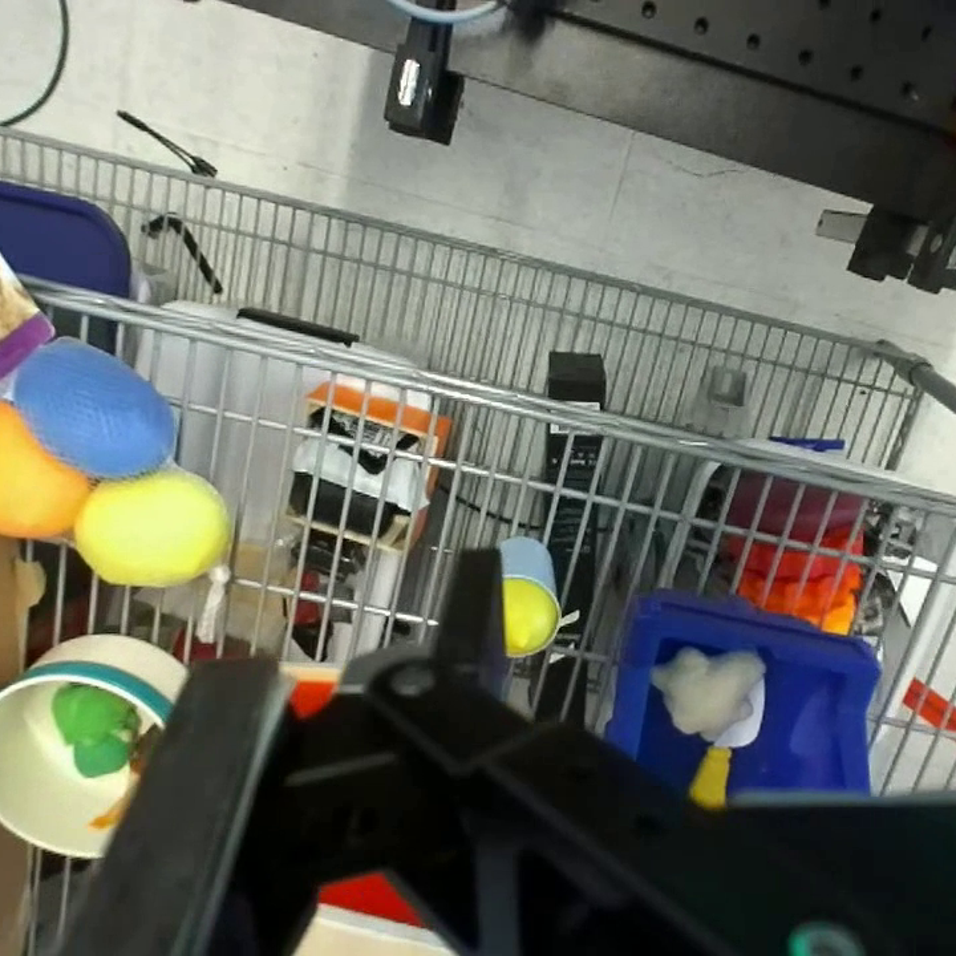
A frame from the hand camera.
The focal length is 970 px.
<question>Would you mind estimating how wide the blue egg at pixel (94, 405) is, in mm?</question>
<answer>59 mm</answer>
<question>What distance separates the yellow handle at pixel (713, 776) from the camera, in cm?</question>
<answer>61.9 cm</answer>
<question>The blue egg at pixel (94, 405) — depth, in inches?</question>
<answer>19.7 in</answer>
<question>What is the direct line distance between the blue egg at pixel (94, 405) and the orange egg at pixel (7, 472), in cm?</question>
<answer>6.1 cm</answer>
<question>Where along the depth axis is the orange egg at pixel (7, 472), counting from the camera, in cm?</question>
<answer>50.9 cm</answer>
